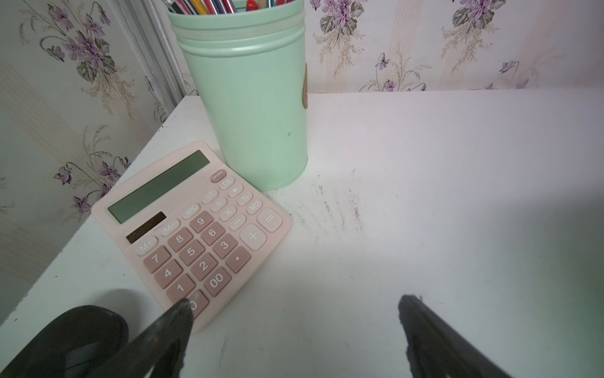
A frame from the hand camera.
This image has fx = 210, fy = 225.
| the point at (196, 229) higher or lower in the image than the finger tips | higher |
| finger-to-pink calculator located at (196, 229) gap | 130 millimeters |
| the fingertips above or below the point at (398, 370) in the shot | above |
